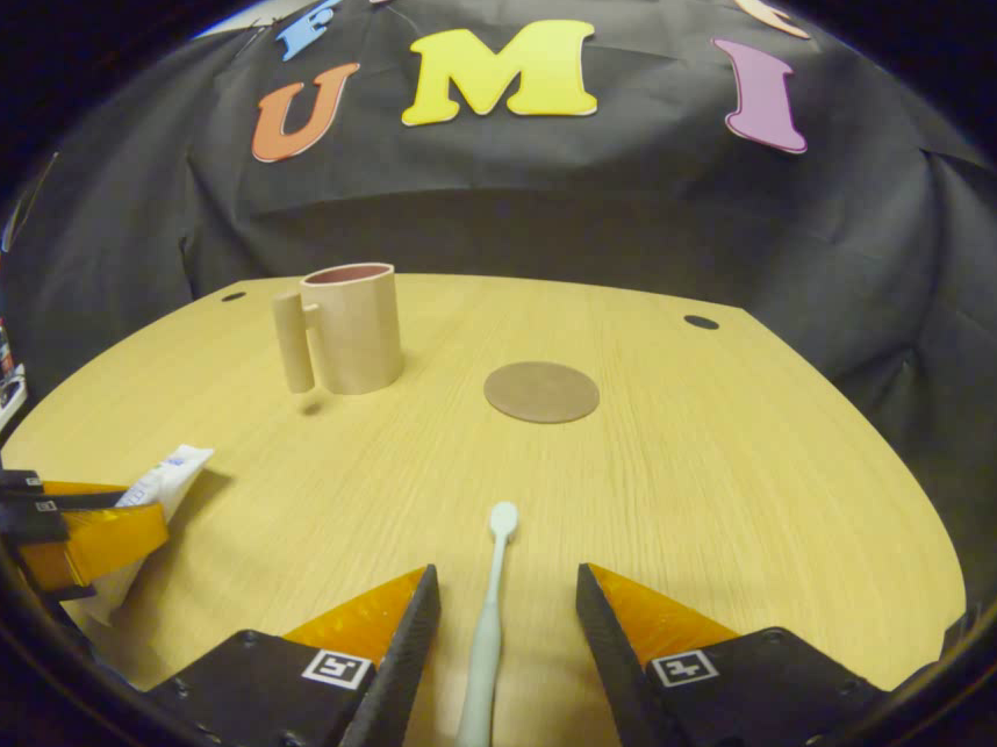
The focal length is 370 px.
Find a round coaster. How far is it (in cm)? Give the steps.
Location: (543, 393)
Edge pixels: (485, 392), (599, 392)
Size in the image = 599 - 485 = 114 px
Real size ~ 8.7 cm
Depth = focal length * real size / size in the image = 370 * 8.7 / 114 = 28.2 cm
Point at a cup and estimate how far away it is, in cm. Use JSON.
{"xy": [337, 306], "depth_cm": 21.8}
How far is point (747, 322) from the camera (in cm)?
48.6
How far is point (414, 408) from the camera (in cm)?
25.3
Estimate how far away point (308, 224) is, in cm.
57.9
